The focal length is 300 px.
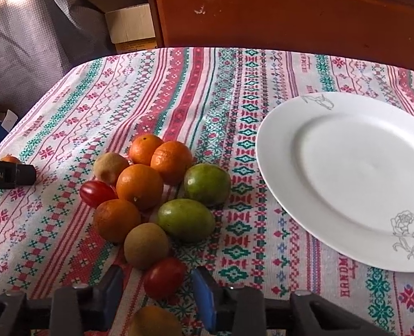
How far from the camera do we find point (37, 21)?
1.484 ft

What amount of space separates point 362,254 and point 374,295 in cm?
2.7

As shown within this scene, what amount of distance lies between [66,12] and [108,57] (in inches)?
6.89

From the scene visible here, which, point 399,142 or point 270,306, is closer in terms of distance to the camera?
point 270,306

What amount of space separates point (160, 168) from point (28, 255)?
0.115 metres

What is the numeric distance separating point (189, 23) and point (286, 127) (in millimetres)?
232

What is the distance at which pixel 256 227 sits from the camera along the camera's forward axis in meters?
0.193

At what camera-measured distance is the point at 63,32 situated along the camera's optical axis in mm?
496

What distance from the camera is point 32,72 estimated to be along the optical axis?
20.38 inches

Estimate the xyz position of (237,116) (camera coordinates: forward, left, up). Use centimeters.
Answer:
(29.1, -2.9, 5.0)

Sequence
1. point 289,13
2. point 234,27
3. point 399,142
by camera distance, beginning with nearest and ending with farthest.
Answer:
1. point 399,142
2. point 289,13
3. point 234,27

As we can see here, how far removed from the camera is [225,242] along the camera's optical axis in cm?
19.1

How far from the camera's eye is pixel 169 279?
0.512 ft

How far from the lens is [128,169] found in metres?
0.203

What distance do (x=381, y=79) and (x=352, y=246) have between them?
0.285 meters

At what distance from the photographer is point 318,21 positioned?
0.350 metres

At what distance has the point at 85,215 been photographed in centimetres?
21.3

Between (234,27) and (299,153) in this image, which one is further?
(234,27)

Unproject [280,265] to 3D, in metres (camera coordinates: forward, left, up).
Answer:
(0.173, -0.046, -0.057)

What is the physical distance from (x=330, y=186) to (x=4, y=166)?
226 millimetres

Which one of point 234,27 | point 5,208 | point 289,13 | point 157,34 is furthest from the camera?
point 157,34

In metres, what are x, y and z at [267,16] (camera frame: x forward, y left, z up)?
(0.363, -0.086, 0.200)

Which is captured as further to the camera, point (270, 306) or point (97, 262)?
point (97, 262)
